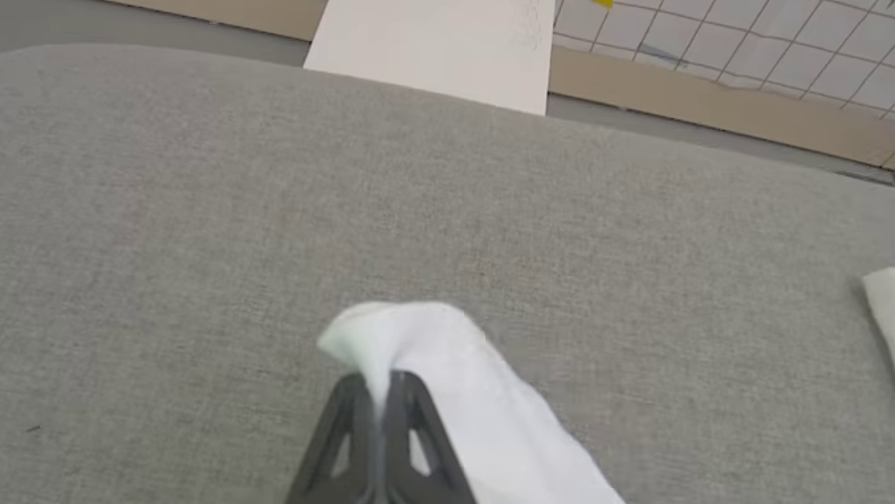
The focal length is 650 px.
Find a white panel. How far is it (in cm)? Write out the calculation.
Pixel: (439, 19)
Edge pixels: (327, 1), (552, 47)
Size in the image = sqrt((552 - 327)^2 + (47 - 1)^2) = 230 px
True size: about 22.3 cm
Depth = focal length * true size / size in the image = 650 * 22.3 / 230 = 63.0 cm
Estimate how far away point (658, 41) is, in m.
0.70
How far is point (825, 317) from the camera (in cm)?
21.1
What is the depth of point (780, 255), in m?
0.22
